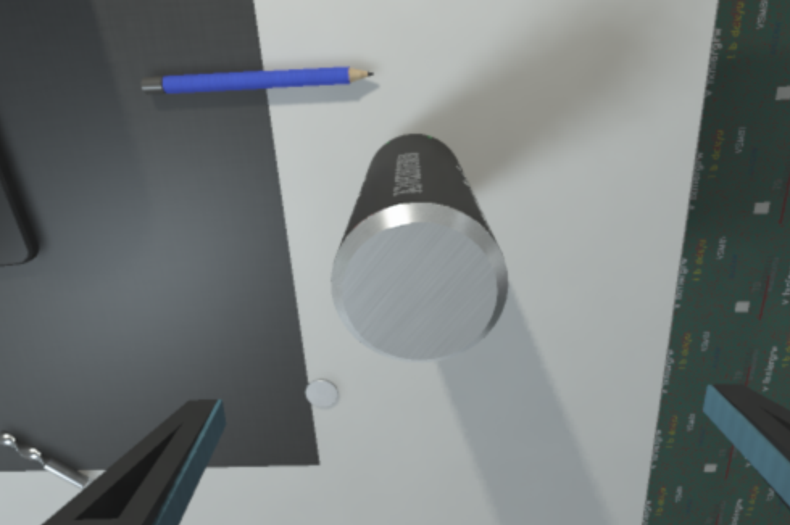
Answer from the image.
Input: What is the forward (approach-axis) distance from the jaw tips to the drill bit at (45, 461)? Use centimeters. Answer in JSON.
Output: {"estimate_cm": 19.9}
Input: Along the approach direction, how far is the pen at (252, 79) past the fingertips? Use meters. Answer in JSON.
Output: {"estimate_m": 0.183}
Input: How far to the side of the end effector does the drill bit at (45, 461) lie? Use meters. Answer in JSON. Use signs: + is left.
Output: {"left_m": 0.261}
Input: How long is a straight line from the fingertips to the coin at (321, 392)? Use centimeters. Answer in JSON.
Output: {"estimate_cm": 25.3}
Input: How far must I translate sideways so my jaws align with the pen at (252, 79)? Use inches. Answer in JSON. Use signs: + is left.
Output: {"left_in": 3.3}
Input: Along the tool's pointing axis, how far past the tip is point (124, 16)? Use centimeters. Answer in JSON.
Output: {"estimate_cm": 19.3}
